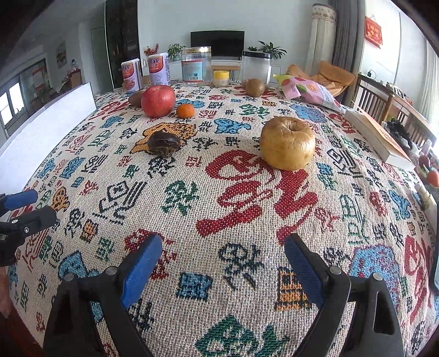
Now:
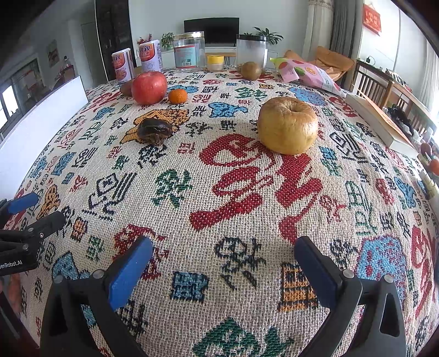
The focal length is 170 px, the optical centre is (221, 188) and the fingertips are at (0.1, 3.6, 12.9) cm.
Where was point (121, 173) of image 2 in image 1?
[132, 182]
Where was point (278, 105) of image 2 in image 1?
[278, 124]
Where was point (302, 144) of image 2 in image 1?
[300, 161]
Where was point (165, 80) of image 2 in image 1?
[173, 94]
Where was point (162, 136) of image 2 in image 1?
[171, 149]
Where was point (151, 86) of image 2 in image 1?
[160, 100]
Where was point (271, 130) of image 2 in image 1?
[272, 148]
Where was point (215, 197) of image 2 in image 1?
[220, 207]
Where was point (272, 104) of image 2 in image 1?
[274, 123]
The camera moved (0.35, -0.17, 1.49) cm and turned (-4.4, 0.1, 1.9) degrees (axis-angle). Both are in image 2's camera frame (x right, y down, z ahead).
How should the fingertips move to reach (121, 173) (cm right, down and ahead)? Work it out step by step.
Same point in image 1: (132, 182)
Lens distortion: too large to triangulate
Depth by eye ≈ 15.3 cm
Right of the camera ≈ -10.4 cm
Down from the camera ≈ -1.6 cm
From the fingertips = (right, down, depth) − fingertips = (-10.4, -1.6, 15.3) − (0.1, 3.6, 12.9) = (-10.5, -5.2, 2.4) cm
Between the fingers? no
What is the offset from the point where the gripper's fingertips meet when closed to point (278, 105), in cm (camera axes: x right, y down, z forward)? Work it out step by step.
Same point in image 1: (278, 124)
Lens distortion: too large to triangulate
Depth by eye ≈ 13.7 cm
Right of the camera ≈ 5.2 cm
Down from the camera ≈ -7.8 cm
From the fingertips = (right, down, depth) − fingertips = (5.2, -7.8, 13.7) − (0.1, 3.6, 12.9) = (5.1, -11.4, 0.8) cm
Between the fingers? no
